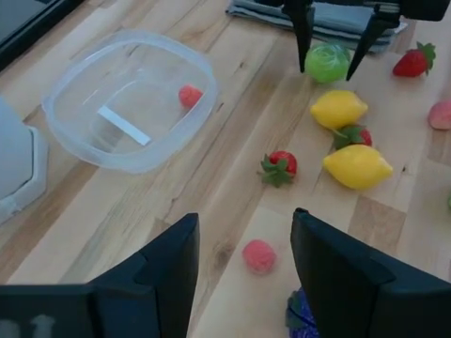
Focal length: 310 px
**Question:** If you start at the pink ball and move toward the strawberry @ column 281, row 166 in the picture, do you go down or up?
**Answer:** Up.

**Question:** Judging by the photo, is the pink ball left of the gripper fingertips or right of them?
**Answer:** Right.

**Question:** Which horizontal side of the strawberry @ column 281, row 166 does the robot's hand occupy in the photo?
**Answer:** Left.

